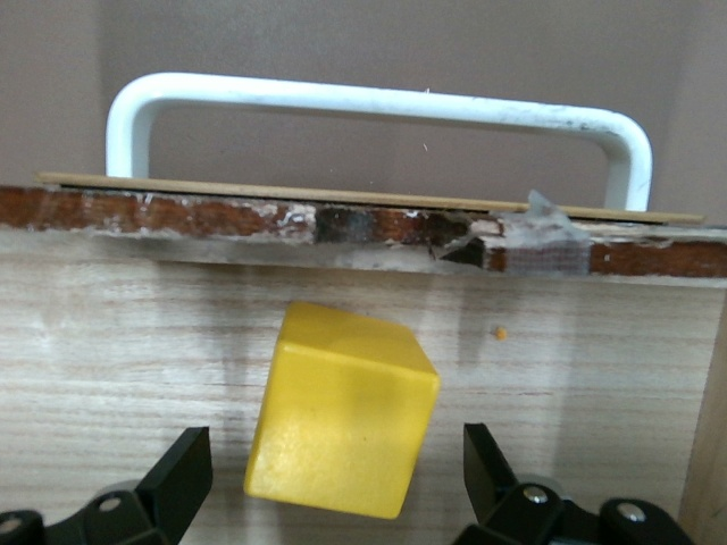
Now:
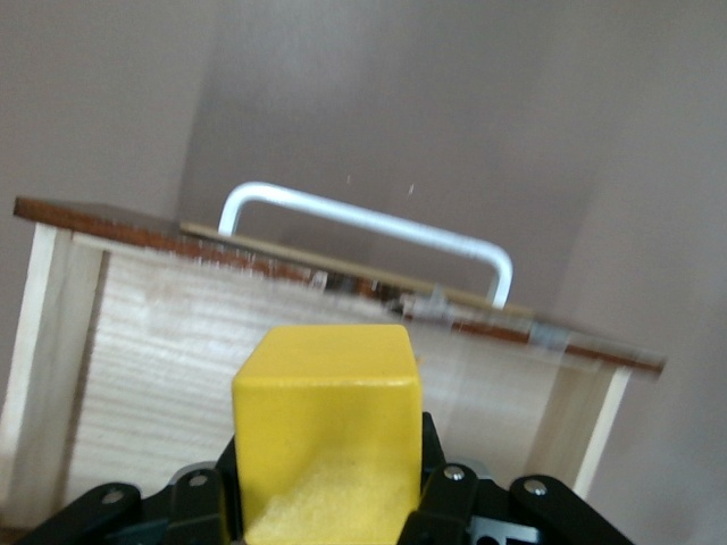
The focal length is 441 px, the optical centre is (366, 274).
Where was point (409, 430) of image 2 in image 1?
moved
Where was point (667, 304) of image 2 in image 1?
out of view
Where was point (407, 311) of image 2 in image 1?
[493, 248]
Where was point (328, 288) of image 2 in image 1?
[324, 239]
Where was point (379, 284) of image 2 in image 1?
[423, 210]
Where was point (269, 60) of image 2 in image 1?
out of view
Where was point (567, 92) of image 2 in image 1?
out of view
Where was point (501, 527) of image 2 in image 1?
on the gripper
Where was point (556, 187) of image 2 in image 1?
[634, 44]
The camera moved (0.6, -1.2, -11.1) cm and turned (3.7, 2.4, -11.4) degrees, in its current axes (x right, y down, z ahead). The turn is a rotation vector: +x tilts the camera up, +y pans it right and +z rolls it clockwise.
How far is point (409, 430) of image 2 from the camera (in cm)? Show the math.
Same point in image 1: it moved, so can't triangulate
Depth ≈ 11.7 cm
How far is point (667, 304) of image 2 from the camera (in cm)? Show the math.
Same point in image 1: out of view, so can't triangulate
Depth ≈ 42.3 cm
